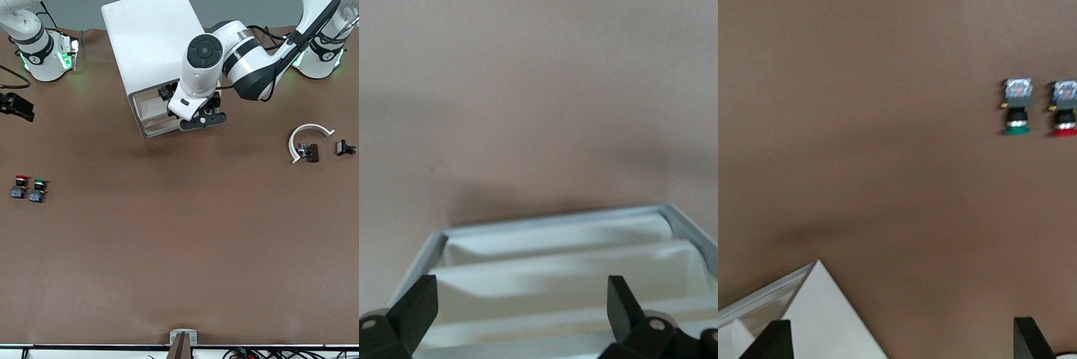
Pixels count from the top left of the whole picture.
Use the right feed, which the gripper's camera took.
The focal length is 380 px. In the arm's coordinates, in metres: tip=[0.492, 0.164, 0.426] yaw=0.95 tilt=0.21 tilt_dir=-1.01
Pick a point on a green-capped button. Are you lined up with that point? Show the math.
Green-capped button: at (1016, 106)
Spot straight below the gripper: (940, 140)
Offset right in the picture ~ 0.108 m
Offset up in the picture ~ 0.054 m
Picture right, in the arm's axes = (cos(yaw), sin(yaw)) = (cos(0.95), sin(0.95)) = (0.582, 0.813)
Picture up, in the arm's axes = (-sin(yaw), cos(yaw)) = (-0.813, 0.582)
Move = offset right * picture right + offset up * picture up = 0.108 * (0.582, 0.813) + 0.054 * (-0.813, 0.582) = (0.019, 0.119) m
New position = tip + move = (0.492, 0.164) + (0.019, 0.119) = (0.511, 0.283) m
Length of the move = sqrt(0.019**2 + 0.119**2) = 0.121 m
Lined up (within 0.02 m)? 0.121 >= 0.02, so no
